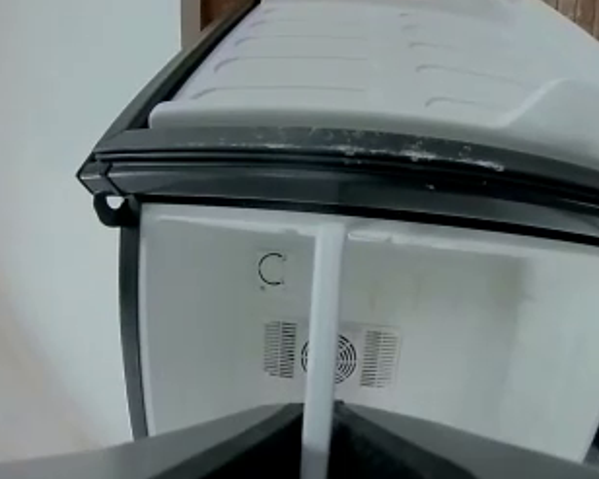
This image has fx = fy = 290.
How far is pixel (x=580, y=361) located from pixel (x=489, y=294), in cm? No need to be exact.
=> 17
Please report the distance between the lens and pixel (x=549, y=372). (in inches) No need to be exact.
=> 10
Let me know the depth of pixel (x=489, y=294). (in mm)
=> 361
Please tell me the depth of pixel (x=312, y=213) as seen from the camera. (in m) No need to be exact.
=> 0.20
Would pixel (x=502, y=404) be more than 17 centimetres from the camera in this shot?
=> yes
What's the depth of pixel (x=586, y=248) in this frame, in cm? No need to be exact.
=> 17
